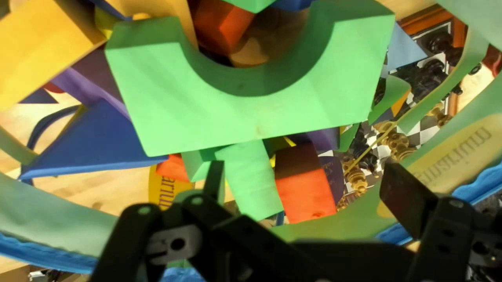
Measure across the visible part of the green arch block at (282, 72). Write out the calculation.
Physical span ≈ 15.0 cm
Edges: (119, 91), (384, 61)
Span in pixels = √((384 − 119)² + (91 − 61)²) = 267 px
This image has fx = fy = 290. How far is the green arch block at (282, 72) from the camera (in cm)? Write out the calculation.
Depth = focal length × physical span ÷ span in pixels = 290 × 15.0 ÷ 267 = 16.3 cm
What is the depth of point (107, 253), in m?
0.086
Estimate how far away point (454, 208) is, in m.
0.112
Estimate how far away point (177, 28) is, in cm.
15.6
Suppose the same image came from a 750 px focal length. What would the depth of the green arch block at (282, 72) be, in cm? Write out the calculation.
Depth = focal length × physical span ÷ span in pixels = 750 × 15.0 ÷ 267 = 42.1 cm
